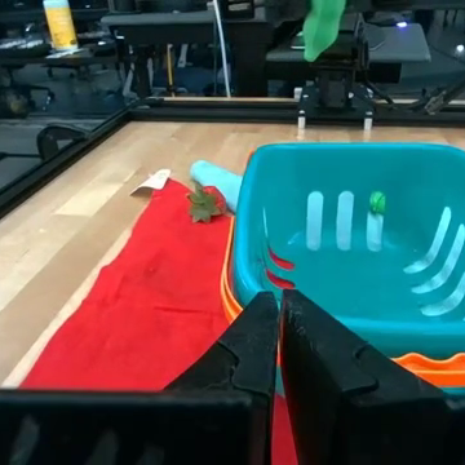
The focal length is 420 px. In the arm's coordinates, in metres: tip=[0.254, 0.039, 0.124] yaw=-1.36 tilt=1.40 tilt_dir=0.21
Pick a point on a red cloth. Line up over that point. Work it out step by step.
Red cloth: at (149, 322)
Spot straight below the gripper: below the picture
Error right in the picture ≈ -0.079 m
Error up in the picture ≈ 0.143 m
Picture right, in the arm's axes = (cos(yaw), sin(yaw)) = (cos(-1.36), sin(-1.36)) = (0.209, -0.978)
Picture up, in the arm's axes = (-sin(yaw), cos(yaw)) = (0.978, 0.209)
Move = error right * picture right + error up * picture up = -0.079 * (0.209, -0.978) + 0.143 * (0.978, 0.209) = (0.123, 0.107) m
New position = tip + move = (0.254, 0.039) + (0.123, 0.107) = (0.377, 0.146) m
Distance to move = sqrt(0.123^2 + 0.107^2) = 0.163 m
Lined up to begin with (within 0.02 m)? 0.163 >= 0.02, so no
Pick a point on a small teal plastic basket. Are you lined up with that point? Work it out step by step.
Small teal plastic basket: at (441, 275)
Spot straight below the gripper: below the picture
Error right in the picture ≈ 0.138 m
Error up in the picture ≈ 0.174 m
Picture right, in the arm's axes = (cos(yaw), sin(yaw)) = (cos(-1.36), sin(-1.36)) = (0.209, -0.978)
Picture up, in the arm's axes = (-sin(yaw), cos(yaw)) = (0.978, 0.209)
Move = error right * picture right + error up * picture up = 0.138 * (0.209, -0.978) + 0.174 * (0.978, 0.209) = (0.199, -0.099) m
New position = tip + move = (0.254, 0.039) + (0.199, -0.099) = (0.453, -0.060) m
Distance to move = sqrt(0.199^2 + (-0.099)^2) = 0.222 m
Lined up (within 0.02 m)? 0.222 >= 0.02, so no
